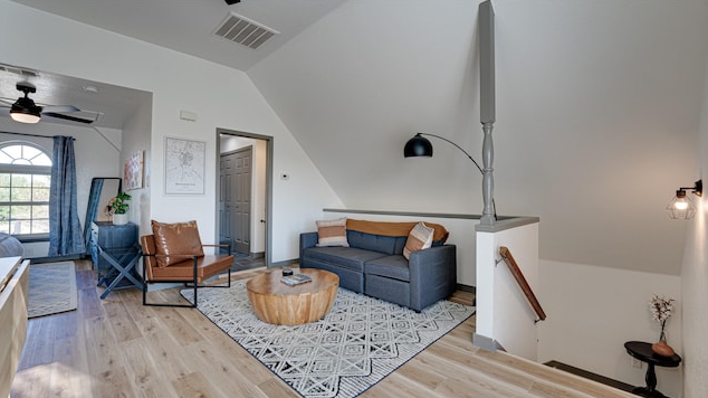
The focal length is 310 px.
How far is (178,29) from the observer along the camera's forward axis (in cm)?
355

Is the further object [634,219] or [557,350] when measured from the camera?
[557,350]

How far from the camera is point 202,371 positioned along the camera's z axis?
2.19m

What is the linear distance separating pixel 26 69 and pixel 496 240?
16.2ft

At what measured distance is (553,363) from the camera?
3.86 metres

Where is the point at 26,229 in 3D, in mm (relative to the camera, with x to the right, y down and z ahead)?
(-5895, 552, 5599)

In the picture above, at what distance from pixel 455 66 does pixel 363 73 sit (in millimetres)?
1087

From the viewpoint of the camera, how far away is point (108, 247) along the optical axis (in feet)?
13.5

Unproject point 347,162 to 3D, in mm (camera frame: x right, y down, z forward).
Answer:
(-100, -591, 5051)

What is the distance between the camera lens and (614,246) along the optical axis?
3.31 meters

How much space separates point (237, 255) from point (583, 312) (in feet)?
18.4

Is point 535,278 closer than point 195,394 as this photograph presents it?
No

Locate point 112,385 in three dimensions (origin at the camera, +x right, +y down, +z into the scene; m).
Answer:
(-1.59, 1.22, 2.04)

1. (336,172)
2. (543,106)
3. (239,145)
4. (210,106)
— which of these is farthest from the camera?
(239,145)

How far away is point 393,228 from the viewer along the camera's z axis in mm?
4311

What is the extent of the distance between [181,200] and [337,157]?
2.35 metres

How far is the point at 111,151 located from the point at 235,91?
3485 mm

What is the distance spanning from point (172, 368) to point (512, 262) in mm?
2743

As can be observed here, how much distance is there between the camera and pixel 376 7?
294 centimetres

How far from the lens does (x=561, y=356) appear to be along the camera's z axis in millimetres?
3850

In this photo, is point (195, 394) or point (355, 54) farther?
point (355, 54)

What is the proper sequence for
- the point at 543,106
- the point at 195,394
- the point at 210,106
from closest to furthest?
the point at 195,394 < the point at 543,106 < the point at 210,106

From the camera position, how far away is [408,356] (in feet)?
7.86
